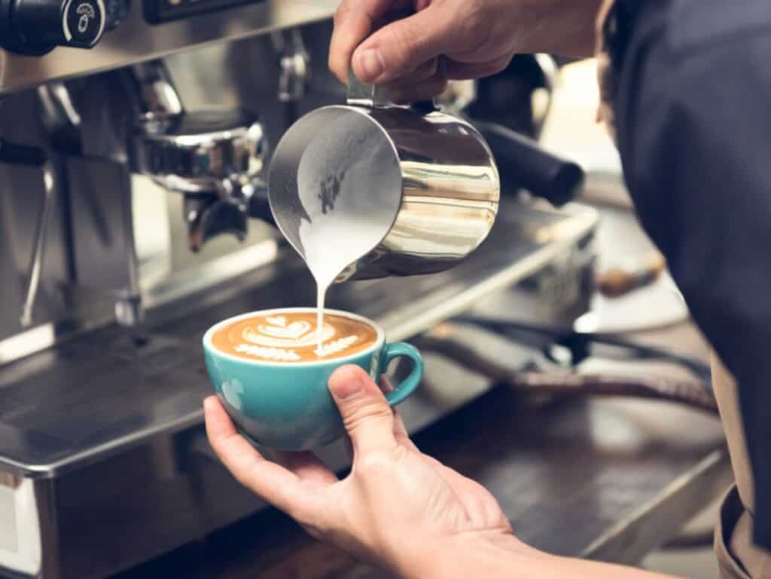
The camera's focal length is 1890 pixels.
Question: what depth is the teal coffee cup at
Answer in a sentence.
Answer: It's roughly 94.9 cm from the lens.

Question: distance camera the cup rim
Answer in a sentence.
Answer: I'd say 102.5 cm.

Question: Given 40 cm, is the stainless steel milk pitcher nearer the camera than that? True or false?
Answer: false

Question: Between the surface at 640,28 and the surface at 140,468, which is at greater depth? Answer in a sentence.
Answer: It would be the surface at 140,468.

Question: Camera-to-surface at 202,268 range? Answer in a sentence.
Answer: The depth is 131.1 cm.

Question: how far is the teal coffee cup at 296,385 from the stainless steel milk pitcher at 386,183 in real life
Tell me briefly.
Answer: approx 12.0 cm

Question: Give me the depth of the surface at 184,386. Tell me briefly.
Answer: About 112.8 cm from the camera.

